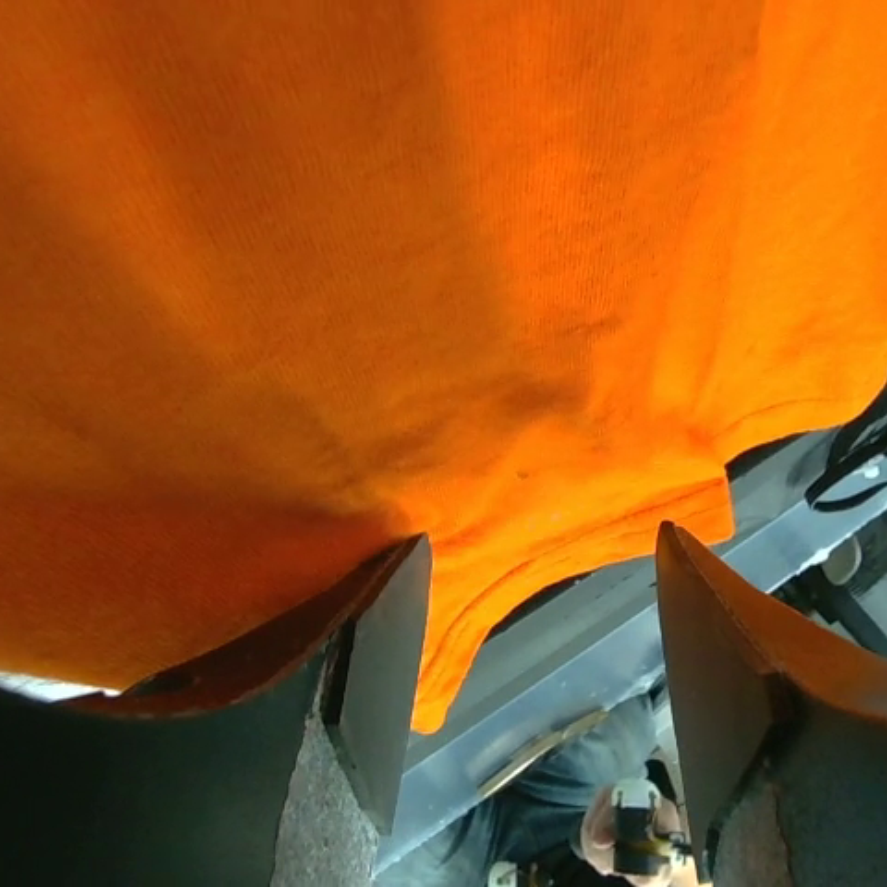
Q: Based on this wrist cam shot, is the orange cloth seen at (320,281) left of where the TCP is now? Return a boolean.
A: True
